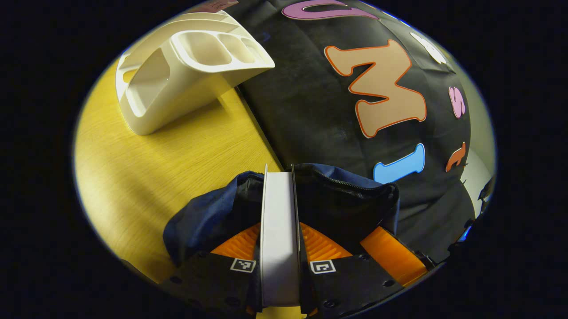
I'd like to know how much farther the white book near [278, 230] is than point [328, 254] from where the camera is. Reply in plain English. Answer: Depth difference is 3.6 cm.
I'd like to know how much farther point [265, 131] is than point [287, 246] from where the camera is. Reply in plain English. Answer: Depth difference is 37.7 cm.
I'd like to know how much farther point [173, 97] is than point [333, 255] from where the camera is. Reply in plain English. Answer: Depth difference is 2.2 cm.
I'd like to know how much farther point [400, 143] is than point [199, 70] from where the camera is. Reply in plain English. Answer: Depth difference is 30.8 cm.
